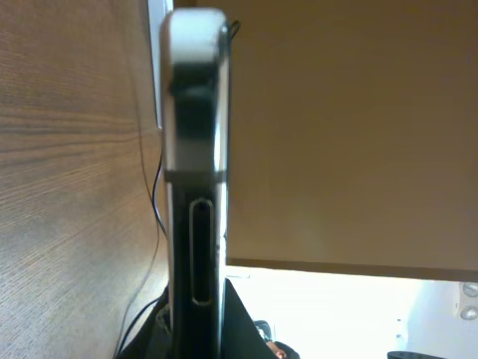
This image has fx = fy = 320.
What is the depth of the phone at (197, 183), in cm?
5.8
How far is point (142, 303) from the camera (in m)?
0.418
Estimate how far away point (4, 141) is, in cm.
20.4
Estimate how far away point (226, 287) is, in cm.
8.5
